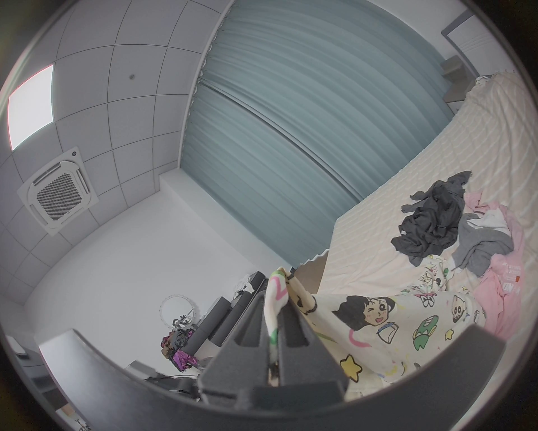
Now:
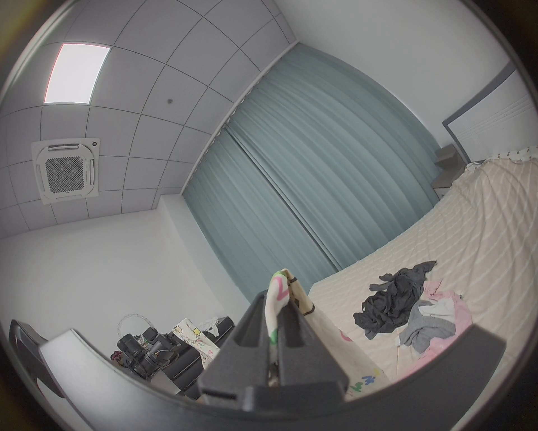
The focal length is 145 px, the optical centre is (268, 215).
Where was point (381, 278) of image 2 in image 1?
[412, 197]
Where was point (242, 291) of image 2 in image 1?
[266, 243]
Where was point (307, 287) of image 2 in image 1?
[330, 225]
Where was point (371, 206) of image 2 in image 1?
[385, 125]
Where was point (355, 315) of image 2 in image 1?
[393, 240]
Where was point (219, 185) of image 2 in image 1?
[213, 143]
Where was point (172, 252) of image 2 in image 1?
[188, 225]
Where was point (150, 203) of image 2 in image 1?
[152, 187]
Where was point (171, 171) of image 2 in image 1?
[160, 147]
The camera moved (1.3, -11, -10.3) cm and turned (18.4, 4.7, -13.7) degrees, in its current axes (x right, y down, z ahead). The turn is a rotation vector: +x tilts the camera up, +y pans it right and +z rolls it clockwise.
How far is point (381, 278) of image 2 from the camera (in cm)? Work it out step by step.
Match in image 1: (412, 197)
Lens distortion: too large to triangulate
Estimated depth ≈ 71.5 cm
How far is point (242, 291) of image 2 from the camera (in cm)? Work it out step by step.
Match in image 1: (266, 243)
Lens distortion: too large to triangulate
Estimated depth ≈ 224.9 cm
